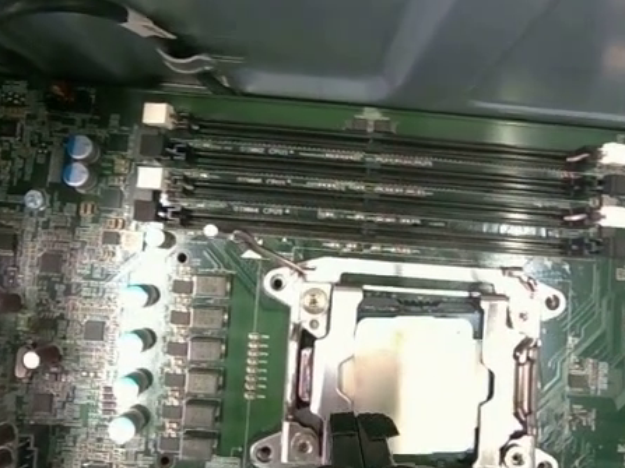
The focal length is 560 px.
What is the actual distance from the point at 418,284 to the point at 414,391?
0.035 m

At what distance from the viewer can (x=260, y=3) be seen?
135mm

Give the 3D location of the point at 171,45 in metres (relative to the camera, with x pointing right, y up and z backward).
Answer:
(-0.041, 0.055, -0.161)

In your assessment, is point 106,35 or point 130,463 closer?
point 106,35

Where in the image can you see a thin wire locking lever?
[267, 253]

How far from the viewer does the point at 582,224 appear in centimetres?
18.4

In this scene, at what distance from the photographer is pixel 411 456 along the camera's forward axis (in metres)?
0.177

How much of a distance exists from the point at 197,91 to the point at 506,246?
4.71 inches

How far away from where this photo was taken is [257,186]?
186 millimetres

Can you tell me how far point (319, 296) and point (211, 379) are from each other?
0.043 metres

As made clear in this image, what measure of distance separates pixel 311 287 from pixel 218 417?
5.2 centimetres

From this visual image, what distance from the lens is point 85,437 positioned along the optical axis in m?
0.181

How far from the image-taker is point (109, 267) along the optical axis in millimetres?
184

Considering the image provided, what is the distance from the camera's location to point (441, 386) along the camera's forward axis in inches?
7.04

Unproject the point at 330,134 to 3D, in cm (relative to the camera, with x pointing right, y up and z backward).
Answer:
(0.6, 3.4, -18.8)

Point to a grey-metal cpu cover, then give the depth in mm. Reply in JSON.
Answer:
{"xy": [515, 365], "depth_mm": 181}

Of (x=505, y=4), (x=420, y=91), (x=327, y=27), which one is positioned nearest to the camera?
(x=505, y=4)

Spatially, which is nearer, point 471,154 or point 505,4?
point 505,4

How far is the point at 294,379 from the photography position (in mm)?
181
